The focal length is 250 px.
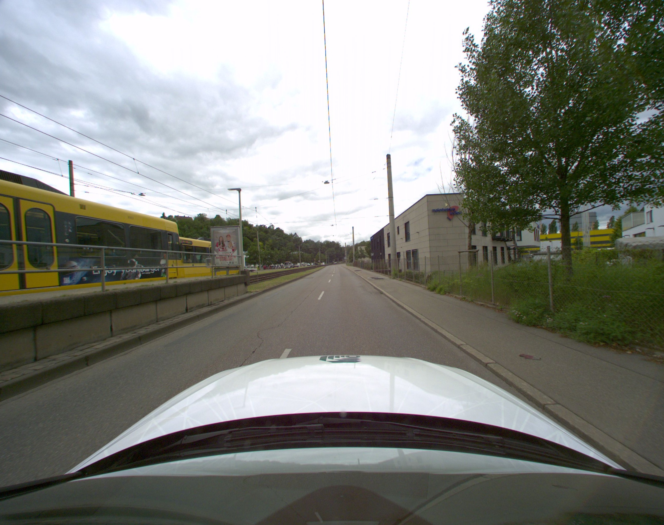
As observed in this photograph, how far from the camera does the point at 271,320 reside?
677 cm

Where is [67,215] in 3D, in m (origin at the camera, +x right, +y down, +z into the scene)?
(-7.12, -1.18, 6.57)

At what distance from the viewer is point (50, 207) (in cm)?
617

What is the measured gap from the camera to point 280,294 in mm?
12374

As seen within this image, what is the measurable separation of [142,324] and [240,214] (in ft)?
24.2

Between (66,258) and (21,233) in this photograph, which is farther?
(66,258)

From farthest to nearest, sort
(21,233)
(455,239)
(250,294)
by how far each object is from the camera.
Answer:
1. (455,239)
2. (250,294)
3. (21,233)

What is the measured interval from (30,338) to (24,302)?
588 millimetres

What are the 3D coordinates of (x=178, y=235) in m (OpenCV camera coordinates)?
(-7.15, -1.15, 11.23)

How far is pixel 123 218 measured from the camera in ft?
27.2

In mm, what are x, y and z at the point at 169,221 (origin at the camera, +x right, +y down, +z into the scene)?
(-7189, -1673, 10721)

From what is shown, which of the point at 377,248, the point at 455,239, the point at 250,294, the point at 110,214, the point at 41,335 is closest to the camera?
the point at 41,335

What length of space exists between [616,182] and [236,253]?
13.2m

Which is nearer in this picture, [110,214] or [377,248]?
[110,214]

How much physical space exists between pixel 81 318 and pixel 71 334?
308 millimetres

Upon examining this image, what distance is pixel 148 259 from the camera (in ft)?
30.3

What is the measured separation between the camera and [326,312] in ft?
25.5

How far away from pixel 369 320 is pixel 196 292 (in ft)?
17.9

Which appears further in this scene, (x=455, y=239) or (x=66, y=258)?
(x=455, y=239)

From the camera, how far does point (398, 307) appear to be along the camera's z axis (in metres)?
8.39

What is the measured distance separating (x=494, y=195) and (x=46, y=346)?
1003 centimetres

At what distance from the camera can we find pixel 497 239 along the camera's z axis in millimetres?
30023

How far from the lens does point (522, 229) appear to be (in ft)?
23.6
